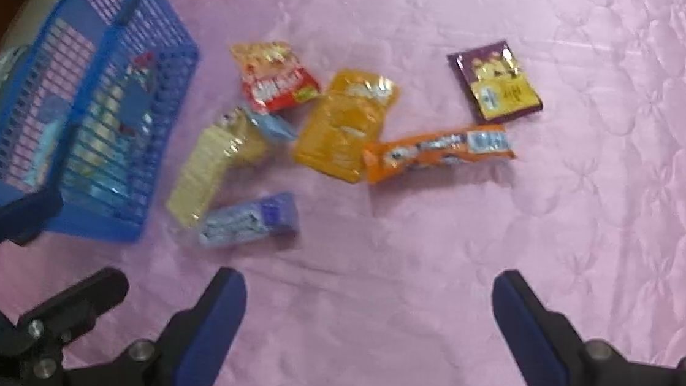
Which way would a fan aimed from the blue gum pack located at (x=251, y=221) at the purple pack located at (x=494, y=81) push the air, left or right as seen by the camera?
right
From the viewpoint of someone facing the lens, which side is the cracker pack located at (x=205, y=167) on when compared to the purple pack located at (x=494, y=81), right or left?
right
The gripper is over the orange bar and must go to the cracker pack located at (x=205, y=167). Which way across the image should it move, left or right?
left
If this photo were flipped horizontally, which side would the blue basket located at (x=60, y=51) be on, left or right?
right
